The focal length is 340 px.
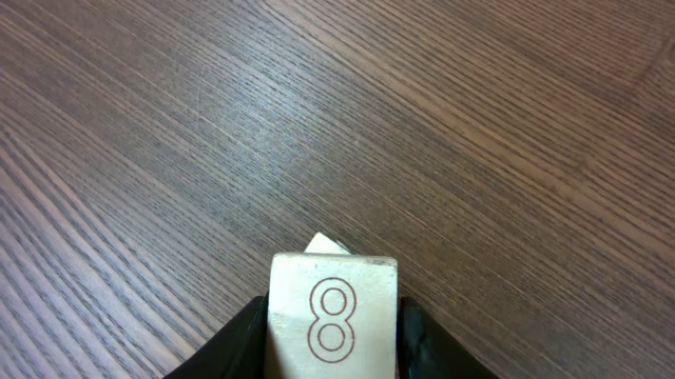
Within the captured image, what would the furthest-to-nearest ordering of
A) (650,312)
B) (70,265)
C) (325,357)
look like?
(70,265) > (650,312) > (325,357)

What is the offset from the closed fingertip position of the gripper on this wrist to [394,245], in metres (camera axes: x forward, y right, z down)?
(0.046, 0.025, -0.011)

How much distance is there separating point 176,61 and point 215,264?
9.9 cm

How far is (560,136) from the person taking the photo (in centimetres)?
14.1

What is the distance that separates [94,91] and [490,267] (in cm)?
19.9

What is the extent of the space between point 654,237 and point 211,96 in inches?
7.63

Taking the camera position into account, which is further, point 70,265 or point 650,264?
point 70,265

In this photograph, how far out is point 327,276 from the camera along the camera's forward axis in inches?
3.27

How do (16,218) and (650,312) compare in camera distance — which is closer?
(650,312)

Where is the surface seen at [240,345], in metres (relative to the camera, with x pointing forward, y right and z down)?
(0.068, -0.018, 0.031)

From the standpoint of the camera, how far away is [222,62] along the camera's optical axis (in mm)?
162

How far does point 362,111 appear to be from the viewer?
0.496 feet

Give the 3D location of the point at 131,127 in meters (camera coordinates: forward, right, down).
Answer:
(0.161, -0.096, -0.029)

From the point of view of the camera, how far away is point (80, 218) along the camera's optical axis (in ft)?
0.512

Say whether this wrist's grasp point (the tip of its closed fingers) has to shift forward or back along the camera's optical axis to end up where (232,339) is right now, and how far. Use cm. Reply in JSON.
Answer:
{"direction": "back", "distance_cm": 2.7}

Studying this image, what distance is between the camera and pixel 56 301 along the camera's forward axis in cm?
15.1

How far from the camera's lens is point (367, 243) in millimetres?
142

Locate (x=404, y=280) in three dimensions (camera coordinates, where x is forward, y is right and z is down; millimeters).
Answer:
(138, 28, 37)

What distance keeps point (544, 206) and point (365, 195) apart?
72 millimetres

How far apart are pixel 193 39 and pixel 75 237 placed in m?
0.108

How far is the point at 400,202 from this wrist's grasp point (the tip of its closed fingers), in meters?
0.063

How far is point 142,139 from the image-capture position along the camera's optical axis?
0.159 m

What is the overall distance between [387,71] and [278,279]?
0.110m

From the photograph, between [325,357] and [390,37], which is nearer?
[325,357]

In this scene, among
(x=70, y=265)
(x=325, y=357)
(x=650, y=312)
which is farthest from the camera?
(x=70, y=265)

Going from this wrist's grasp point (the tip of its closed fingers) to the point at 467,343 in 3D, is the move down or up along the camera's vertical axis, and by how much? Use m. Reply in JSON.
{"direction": "down", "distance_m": 0.025}

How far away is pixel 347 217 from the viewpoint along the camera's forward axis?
0.473 feet
